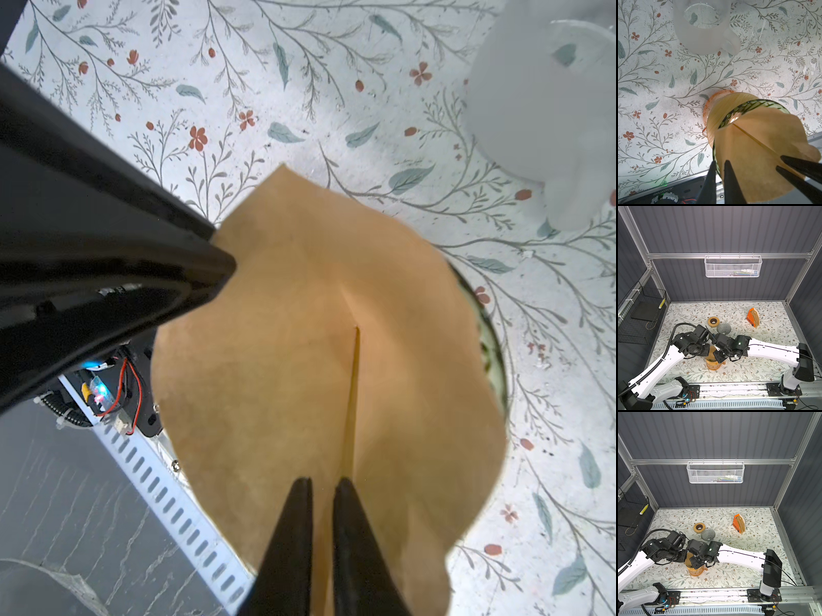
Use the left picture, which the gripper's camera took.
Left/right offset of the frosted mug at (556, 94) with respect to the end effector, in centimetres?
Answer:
The left/right displacement of the frosted mug at (556, 94) relative to the tool tip is 10.5 centimetres to the right.
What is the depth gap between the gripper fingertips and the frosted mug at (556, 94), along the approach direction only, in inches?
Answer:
The frosted mug at (556, 94) lies ahead of the gripper tips, along the gripper axis, by 4.4 inches.
